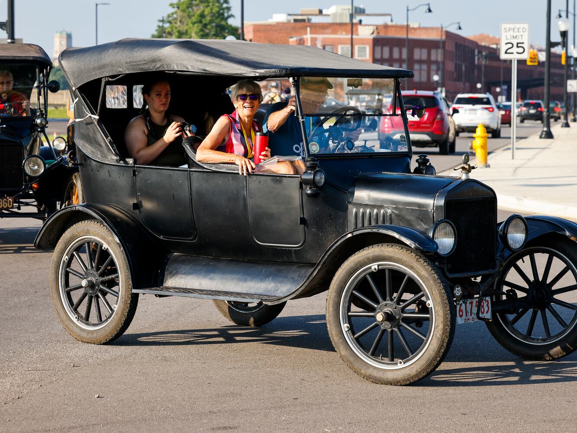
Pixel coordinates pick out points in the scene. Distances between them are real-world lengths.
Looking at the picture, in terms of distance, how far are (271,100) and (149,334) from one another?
380cm

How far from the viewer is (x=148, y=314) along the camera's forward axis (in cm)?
750

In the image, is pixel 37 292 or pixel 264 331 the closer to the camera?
pixel 264 331

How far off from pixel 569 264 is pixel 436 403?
1549mm

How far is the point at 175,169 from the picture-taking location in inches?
247

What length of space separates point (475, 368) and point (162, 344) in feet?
6.75

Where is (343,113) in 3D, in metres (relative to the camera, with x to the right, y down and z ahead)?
(0.34, -0.65, 6.10)

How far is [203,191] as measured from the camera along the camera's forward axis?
20.3ft

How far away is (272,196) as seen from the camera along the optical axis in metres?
5.88

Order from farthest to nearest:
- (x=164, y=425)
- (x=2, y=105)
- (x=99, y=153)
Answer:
1. (x=2, y=105)
2. (x=99, y=153)
3. (x=164, y=425)

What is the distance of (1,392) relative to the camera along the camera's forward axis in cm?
518

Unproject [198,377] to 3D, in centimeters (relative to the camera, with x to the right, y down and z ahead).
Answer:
(-51, 92, 551)

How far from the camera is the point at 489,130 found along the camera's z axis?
38.0 m

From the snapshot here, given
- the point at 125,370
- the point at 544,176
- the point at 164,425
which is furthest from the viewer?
the point at 544,176

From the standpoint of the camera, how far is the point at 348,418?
4.70m

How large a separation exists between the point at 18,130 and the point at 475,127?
27.5 meters

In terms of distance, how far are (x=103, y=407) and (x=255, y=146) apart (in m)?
2.13

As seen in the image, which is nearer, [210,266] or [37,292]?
[210,266]

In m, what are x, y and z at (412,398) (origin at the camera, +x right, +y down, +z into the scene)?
(0.65, 0.95, 5.07)

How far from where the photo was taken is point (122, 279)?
6.19 meters

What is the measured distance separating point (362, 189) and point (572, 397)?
5.37 ft

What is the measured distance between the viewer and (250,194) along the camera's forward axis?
597 centimetres

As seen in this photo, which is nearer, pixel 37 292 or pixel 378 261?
pixel 378 261
